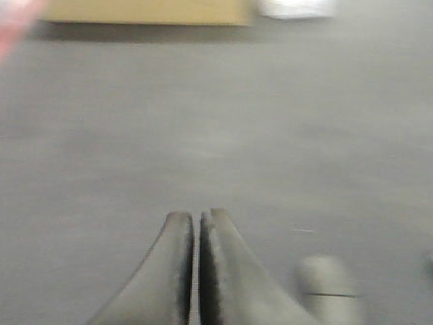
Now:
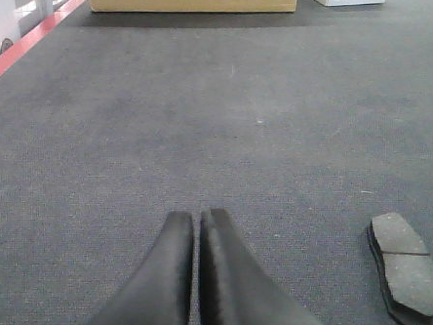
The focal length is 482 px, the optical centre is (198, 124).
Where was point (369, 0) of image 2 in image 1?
[313, 13]
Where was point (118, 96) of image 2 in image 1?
[81, 126]
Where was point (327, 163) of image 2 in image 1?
[272, 200]
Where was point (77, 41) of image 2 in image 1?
[36, 59]
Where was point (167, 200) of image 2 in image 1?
[132, 243]
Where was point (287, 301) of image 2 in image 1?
on the gripper
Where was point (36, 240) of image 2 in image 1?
[16, 290]
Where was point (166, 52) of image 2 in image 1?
[124, 73]
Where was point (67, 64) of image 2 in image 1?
[28, 88]
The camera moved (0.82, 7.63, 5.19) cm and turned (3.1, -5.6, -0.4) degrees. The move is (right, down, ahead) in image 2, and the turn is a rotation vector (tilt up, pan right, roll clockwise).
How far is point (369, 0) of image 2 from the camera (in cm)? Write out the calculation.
Same point in image 1: (313, 13)
Lens distortion: small
With the camera's turn undone = (313, 13) rotated by (-3.1, 5.6, 0.4) degrees = (363, 38)
Shift in y = 38 - 0 = 38 px
Pixels from centre = 38 - 124 = -86 px
Depth = (focal length * move down - pixels from centre * move ahead) / shift = (482 * 7.63 - (-86) * 5.19) / 38 = (3677.66 - (-446.34)) / 38 = 4124 / 38 = 108.5 cm
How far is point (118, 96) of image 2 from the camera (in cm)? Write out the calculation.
Same point in image 1: (81, 126)
Lens distortion: small
With the camera's turn undone = (81, 126) rotated by (-3.1, 5.6, 0.4) degrees = (130, 151)
Shift in y = 151 - 96 = 55 px
Pixels from centre = 151 - 124 = 27 px
Depth = (focal length * move down - pixels from centre * move ahead) / shift = (482 * 7.63 - 27 * 5.19) / 55 = (3677.66 - 140.13) / 55 = 3537.53 / 55 = 64.3 cm
